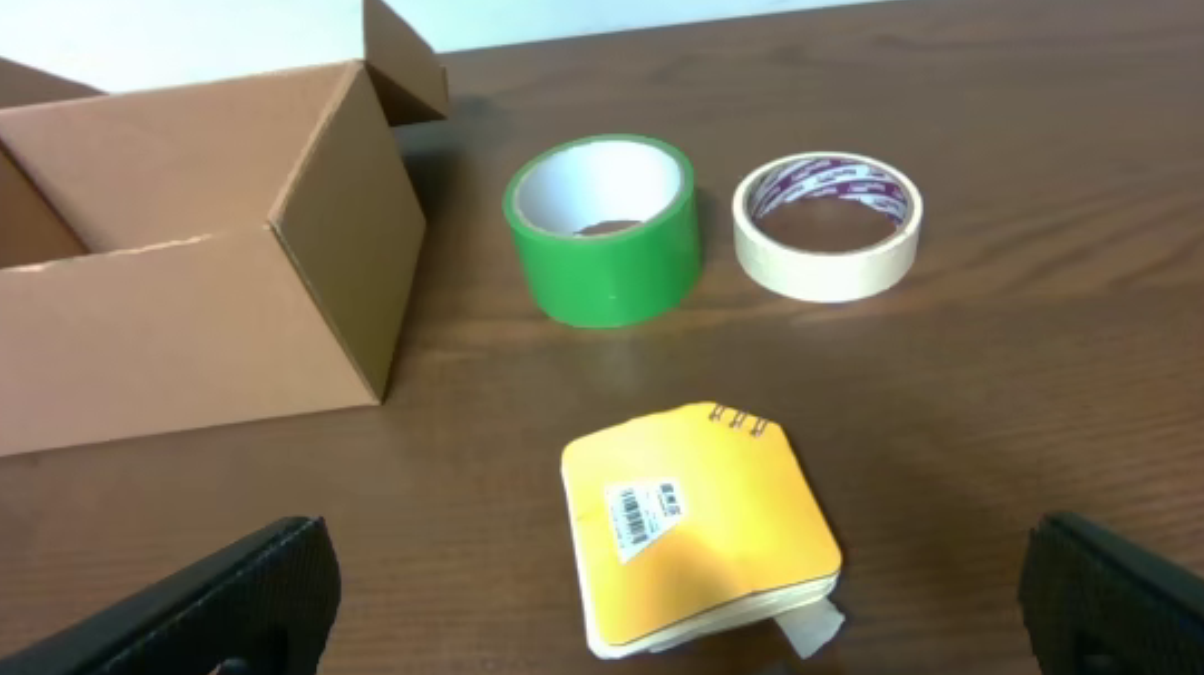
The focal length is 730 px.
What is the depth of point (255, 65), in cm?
59.0
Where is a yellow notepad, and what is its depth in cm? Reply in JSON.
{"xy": [707, 549], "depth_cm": 22.8}
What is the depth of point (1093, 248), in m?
0.34
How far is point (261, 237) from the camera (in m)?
0.24
